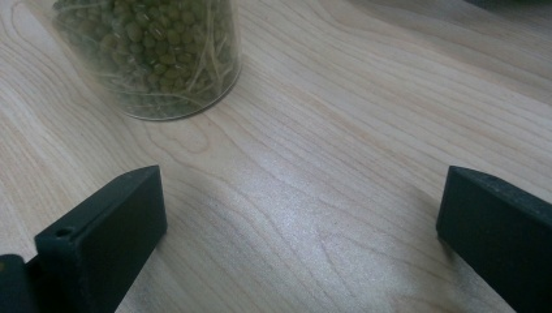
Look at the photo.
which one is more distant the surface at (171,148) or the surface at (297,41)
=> The surface at (297,41).
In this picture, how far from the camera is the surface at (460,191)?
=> 8.0 cm.
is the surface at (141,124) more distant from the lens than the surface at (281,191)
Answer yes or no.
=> Yes.
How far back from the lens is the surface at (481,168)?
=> 12.0 cm.
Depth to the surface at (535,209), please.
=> 6.3 cm.
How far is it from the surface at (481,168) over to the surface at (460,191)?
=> 5.4 cm.
